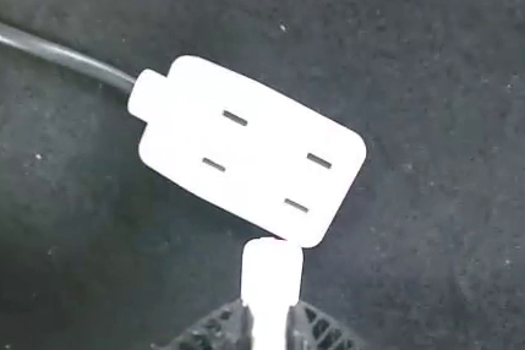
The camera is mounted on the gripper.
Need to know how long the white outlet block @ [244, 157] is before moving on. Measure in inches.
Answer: About 2.3 in
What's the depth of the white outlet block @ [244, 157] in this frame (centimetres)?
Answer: About 13.1 cm
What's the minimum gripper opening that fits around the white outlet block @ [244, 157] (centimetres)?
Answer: About 3.0 cm
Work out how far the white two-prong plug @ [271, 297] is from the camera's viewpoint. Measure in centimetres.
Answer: About 13.3 cm
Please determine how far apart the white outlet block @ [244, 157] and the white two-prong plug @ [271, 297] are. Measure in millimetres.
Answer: About 34 mm
